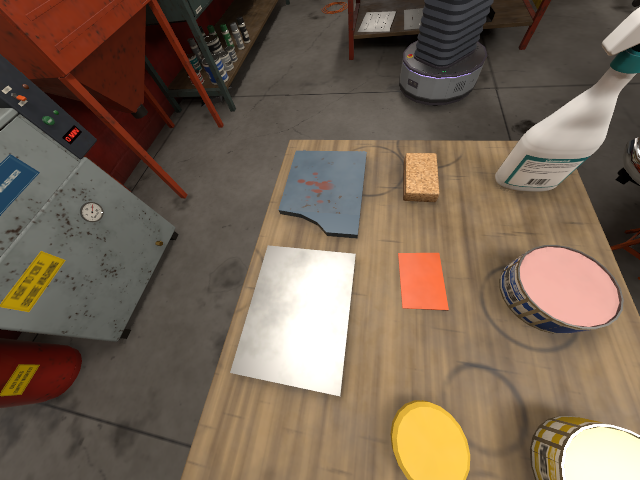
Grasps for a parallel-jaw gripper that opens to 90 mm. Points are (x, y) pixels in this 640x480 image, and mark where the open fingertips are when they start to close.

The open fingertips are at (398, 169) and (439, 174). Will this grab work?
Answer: Yes

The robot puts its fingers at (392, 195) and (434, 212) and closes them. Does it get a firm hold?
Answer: No

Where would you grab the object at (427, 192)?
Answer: [[398, 180], [440, 180]]

